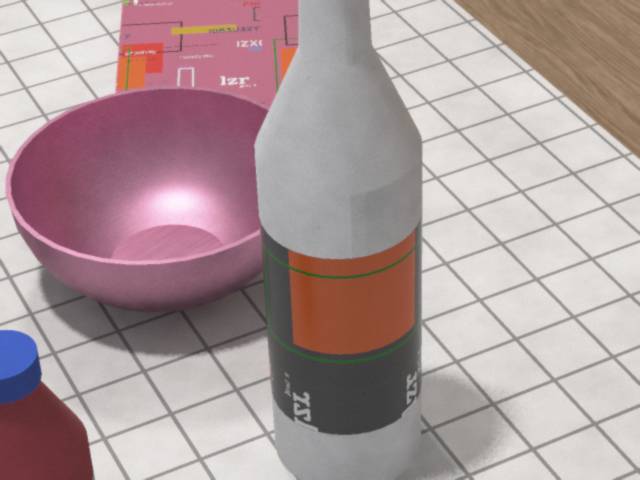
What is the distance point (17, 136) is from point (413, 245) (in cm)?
41.7

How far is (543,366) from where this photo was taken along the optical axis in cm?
91.2

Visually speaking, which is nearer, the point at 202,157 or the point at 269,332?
the point at 269,332

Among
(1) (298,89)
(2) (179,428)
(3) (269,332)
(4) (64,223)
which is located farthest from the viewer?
(4) (64,223)

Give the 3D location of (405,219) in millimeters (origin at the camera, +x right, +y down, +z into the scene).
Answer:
(38, -9, 755)

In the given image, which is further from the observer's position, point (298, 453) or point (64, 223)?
point (64, 223)

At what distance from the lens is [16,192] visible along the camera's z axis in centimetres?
95.5

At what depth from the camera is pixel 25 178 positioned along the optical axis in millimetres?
972

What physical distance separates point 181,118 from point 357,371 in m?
0.286

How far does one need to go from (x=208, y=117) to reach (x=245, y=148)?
30 millimetres

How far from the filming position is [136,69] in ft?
3.746

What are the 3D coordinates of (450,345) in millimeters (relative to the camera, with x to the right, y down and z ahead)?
(72, 58, 928)

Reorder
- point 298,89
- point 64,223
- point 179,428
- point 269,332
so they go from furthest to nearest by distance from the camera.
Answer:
1. point 64,223
2. point 179,428
3. point 269,332
4. point 298,89

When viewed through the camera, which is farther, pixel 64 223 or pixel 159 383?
pixel 64 223

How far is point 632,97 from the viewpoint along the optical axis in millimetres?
2278

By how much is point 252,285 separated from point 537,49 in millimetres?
1480

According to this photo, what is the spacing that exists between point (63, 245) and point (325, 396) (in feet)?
0.801

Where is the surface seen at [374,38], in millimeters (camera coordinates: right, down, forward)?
(38, -142, 1186)

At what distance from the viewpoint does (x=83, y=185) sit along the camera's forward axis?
1.011 metres

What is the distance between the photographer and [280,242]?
0.761 metres

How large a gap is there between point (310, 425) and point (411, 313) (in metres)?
0.078

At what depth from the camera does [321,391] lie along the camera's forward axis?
804mm

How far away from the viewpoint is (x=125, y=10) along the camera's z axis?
120.5 centimetres
